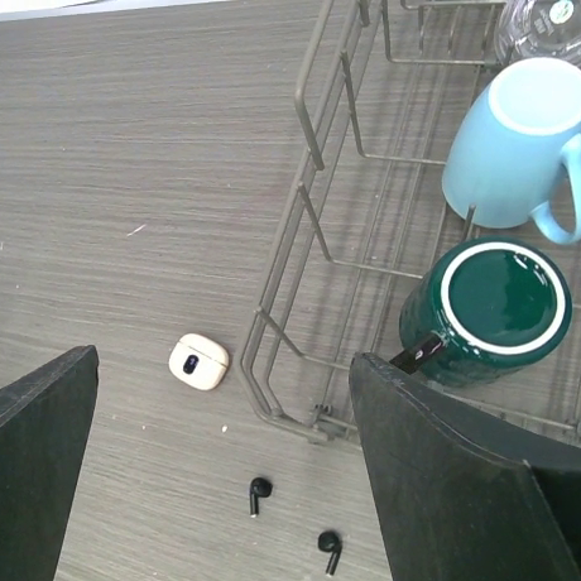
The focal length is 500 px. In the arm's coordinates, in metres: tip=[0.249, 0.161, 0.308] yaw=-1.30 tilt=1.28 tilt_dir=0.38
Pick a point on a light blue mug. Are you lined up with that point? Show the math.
Light blue mug: pixel (519, 139)
Where the gripper would land, going straight down: (309, 427)
Offset right in the picture ≈ 0.139 m
Offset up in the picture ≈ 0.171 m
Picture right, in the arm's axes = (cos(yaw), sin(yaw)) = (cos(-1.30), sin(-1.30)) = (0.267, -0.964)
Picture up, in the arm's axes = (-sin(yaw), cos(yaw)) = (0.964, 0.267)
Move = offset right · picture right + offset up · picture up = 0.139 · (0.267, -0.964) + 0.171 · (0.964, 0.267) = (0.202, -0.088) m
Target = tip + move = (0.249, 0.161) + (0.202, -0.088) = (0.451, 0.073) m
Length of the move = √(0.202² + (-0.088)²) = 0.220 m
Lined up (within 0.02 m)? 0.220 ≥ 0.02, so no
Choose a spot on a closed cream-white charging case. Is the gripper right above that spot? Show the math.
Closed cream-white charging case: pixel (198, 360)
Where the gripper would land, going straight down: (309, 427)
Offset right in the picture ≈ -0.120 m
Offset up in the picture ≈ 0.081 m
Picture right, in the arm's axes = (cos(yaw), sin(yaw)) = (cos(-1.30), sin(-1.30)) = (0.267, -0.964)
Picture up, in the arm's axes = (-sin(yaw), cos(yaw)) = (0.964, 0.267)
Move = offset right · picture right + offset up · picture up = -0.120 · (0.267, -0.964) + 0.081 · (0.964, 0.267) = (0.046, 0.137) m
Target = tip + move = (0.249, 0.161) + (0.046, 0.137) = (0.295, 0.298) m
Length of the move = √(0.046² + 0.137²) = 0.145 m
Lined up (within 0.02 m)? 0.145 ≥ 0.02, so no
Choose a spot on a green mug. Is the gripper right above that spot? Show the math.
Green mug: pixel (485, 310)
Where the gripper would land, going straight down: (309, 427)
Offset right in the picture ≈ 0.104 m
Offset up in the picture ≈ 0.067 m
Picture right, in the arm's axes = (cos(yaw), sin(yaw)) = (cos(-1.30), sin(-1.30)) = (0.267, -0.964)
Picture up, in the arm's axes = (-sin(yaw), cos(yaw)) = (0.964, 0.267)
Move = offset right · picture right + offset up · picture up = 0.104 · (0.267, -0.964) + 0.067 · (0.964, 0.267) = (0.092, -0.082) m
Target = tip + move = (0.249, 0.161) + (0.092, -0.082) = (0.341, 0.079) m
Length of the move = √(0.092² + (-0.082)²) = 0.123 m
Lined up (within 0.02 m)? 0.123 ≥ 0.02, so no
